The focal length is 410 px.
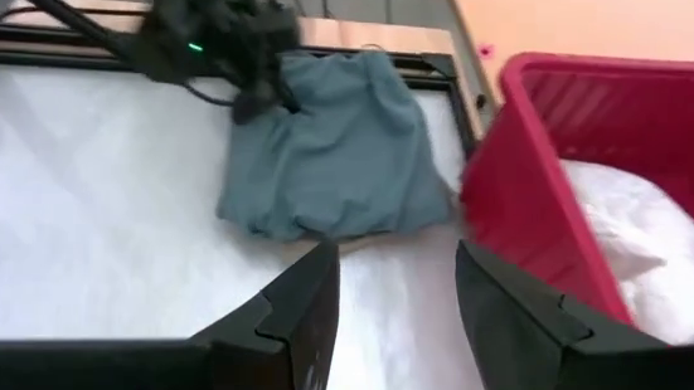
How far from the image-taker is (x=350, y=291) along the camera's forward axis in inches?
18.94

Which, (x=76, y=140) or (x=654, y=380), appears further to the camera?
(x=76, y=140)

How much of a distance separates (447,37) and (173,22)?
547mm

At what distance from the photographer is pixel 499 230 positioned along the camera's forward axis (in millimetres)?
453

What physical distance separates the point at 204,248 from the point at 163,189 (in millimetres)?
102

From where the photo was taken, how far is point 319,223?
0.466 metres

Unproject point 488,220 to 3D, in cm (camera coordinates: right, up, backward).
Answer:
(16.9, -3.1, -47.9)

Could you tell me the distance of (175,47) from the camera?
1.318 ft

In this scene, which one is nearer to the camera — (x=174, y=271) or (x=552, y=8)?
(x=174, y=271)

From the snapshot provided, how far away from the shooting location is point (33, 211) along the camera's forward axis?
0.479 metres

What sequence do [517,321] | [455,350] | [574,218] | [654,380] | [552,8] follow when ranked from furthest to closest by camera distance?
[552,8] → [455,350] → [574,218] → [517,321] → [654,380]

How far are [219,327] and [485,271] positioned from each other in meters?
0.053

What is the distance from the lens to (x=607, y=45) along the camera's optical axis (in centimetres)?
81.9

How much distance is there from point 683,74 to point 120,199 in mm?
688

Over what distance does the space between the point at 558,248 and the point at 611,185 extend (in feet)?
0.718

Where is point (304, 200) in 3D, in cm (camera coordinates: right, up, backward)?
(-4.9, -0.7, -47.4)

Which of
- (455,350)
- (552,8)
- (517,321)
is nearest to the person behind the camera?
(517,321)

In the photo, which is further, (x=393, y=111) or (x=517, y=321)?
(x=393, y=111)

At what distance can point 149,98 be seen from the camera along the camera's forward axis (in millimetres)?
597

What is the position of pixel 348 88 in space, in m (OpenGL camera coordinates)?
(0.002, 0.149, -0.568)

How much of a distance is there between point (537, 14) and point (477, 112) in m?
0.365

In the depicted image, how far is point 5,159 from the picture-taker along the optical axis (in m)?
0.511

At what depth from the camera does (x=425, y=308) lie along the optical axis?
0.482 m
